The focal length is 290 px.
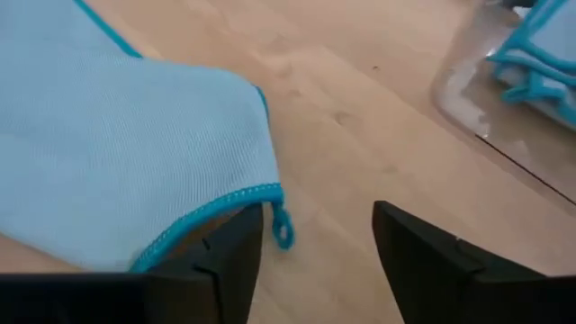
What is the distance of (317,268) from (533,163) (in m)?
0.14

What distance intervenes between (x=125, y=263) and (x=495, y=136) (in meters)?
0.21

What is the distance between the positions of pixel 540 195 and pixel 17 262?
26.0 centimetres

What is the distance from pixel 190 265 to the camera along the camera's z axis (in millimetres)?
60

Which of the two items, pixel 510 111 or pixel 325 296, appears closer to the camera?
pixel 325 296

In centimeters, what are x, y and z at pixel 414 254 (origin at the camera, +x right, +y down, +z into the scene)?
(3.3, 2.4, 7.7)

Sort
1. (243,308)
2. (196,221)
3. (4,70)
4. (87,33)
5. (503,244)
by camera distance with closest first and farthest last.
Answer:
(243,308) → (196,221) → (503,244) → (4,70) → (87,33)

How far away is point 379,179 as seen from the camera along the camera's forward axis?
0.519 feet

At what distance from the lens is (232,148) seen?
0.457ft

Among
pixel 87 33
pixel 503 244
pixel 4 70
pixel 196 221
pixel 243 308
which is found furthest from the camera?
pixel 87 33

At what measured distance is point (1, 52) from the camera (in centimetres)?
18.5

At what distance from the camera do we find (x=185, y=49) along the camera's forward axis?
0.20 metres

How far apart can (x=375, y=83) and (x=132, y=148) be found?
0.15m

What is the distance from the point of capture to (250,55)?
204 millimetres

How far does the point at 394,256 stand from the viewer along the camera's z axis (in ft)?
0.29

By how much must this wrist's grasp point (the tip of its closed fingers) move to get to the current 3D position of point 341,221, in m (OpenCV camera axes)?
(0.015, 0.011, 0.036)

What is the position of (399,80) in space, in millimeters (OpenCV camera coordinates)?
(75, -57, 199)

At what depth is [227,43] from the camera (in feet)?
0.69

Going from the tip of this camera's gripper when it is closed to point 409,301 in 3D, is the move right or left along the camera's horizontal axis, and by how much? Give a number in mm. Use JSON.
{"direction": "right", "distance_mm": 23}

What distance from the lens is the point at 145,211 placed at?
13.4 cm

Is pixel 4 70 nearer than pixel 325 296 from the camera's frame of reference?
No

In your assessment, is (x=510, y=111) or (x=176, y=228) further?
(x=510, y=111)

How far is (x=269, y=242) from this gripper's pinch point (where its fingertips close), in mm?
40

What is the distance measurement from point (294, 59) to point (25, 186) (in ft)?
0.56

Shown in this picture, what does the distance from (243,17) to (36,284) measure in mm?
231

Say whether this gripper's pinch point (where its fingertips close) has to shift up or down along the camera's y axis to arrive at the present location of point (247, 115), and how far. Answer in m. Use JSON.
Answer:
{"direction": "up", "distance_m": 0.042}

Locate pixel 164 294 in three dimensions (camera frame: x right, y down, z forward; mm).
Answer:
(-17, 18, 39)
